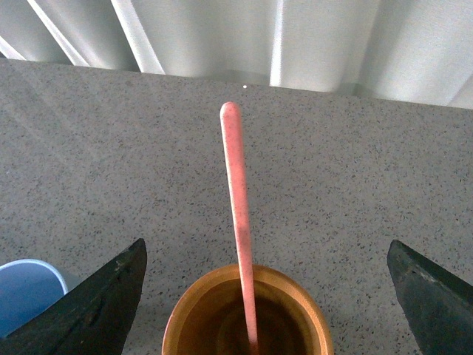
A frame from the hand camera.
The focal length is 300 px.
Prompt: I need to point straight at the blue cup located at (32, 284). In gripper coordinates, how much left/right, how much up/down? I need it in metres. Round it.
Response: left 0.16; down 0.10

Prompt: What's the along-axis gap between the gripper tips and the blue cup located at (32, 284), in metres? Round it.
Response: 0.07

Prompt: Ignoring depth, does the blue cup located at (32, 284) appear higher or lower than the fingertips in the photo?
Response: lower

